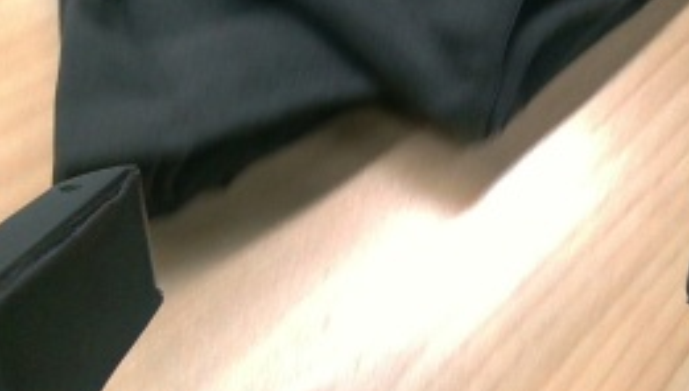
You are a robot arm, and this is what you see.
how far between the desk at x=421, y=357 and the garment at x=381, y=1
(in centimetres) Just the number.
10.6
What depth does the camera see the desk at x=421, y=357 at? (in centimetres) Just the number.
15.8
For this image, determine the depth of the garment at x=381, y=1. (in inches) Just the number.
6.9
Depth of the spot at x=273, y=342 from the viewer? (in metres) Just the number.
0.165
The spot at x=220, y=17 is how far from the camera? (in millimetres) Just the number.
195
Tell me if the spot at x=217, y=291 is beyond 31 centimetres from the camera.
no
